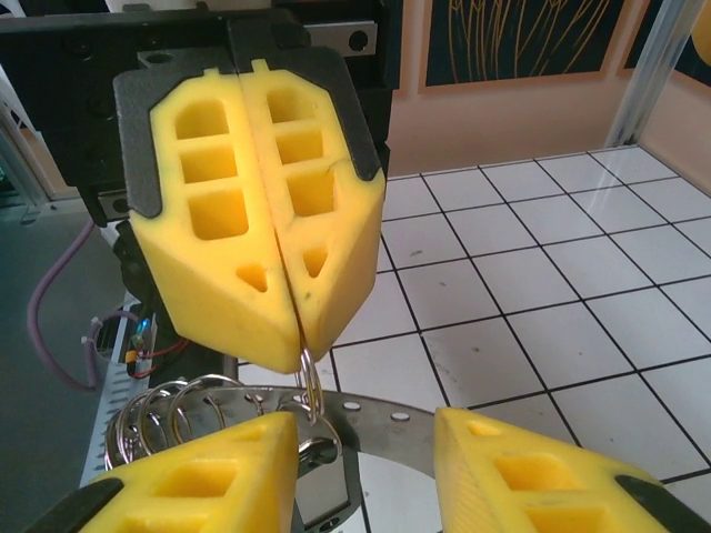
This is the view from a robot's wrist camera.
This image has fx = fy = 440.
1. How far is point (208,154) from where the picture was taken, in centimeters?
9.0cm
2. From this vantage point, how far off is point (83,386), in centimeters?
40.6cm
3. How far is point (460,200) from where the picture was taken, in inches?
26.1in
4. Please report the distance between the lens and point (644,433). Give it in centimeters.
39.6cm
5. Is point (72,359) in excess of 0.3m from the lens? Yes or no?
Yes
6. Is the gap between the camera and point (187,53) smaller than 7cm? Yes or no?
No
